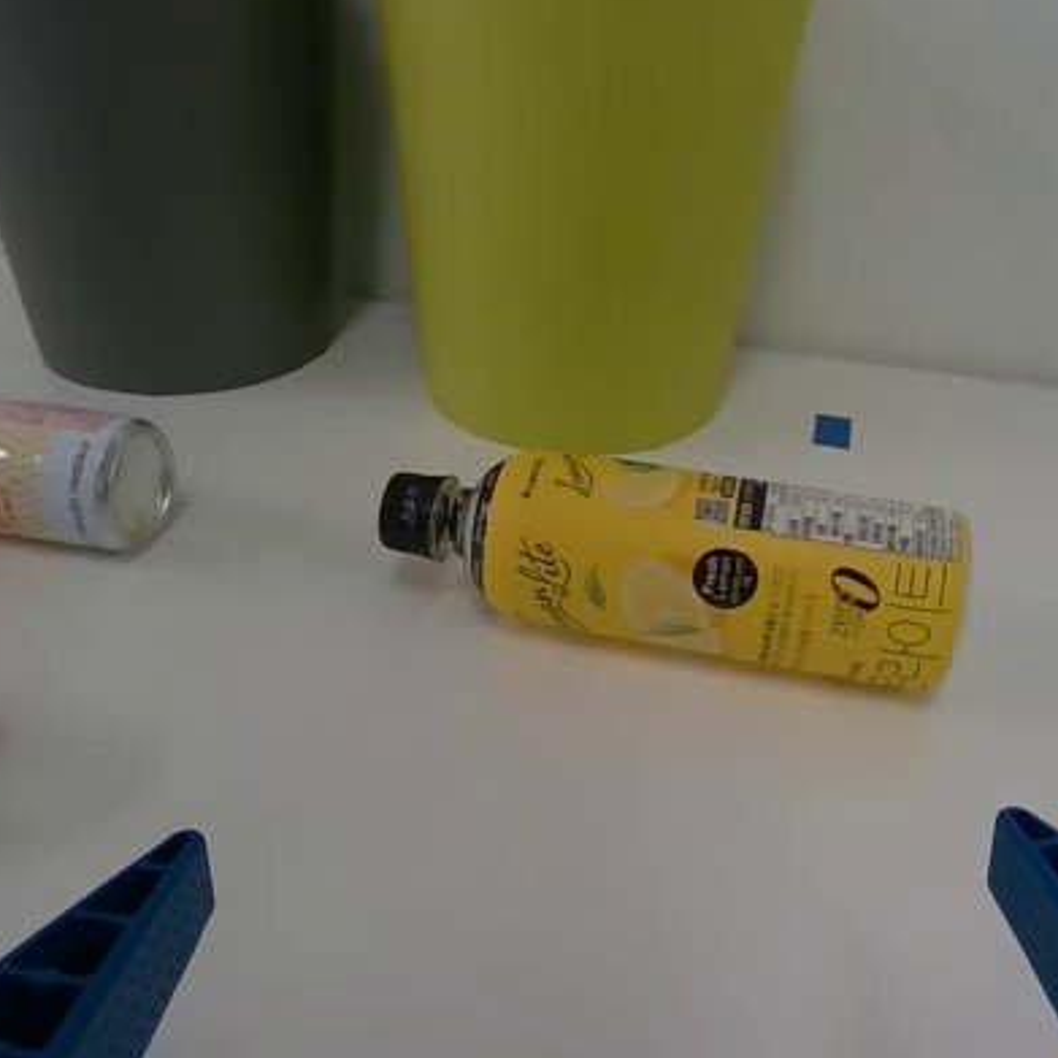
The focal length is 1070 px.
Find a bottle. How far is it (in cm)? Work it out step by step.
Pixel: (729, 569)
Endpoints: (379, 515), (962, 605)
Apparent size = √((962 − 379)² + (605 − 515)²) = 590 px
True size ≈ 20.4 cm
Depth = focal length × true size ÷ apparent size = 1070 × 20.4 ÷ 590 = 37.0 cm
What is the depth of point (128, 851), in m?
0.298
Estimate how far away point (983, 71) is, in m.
0.558
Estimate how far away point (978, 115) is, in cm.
57.0
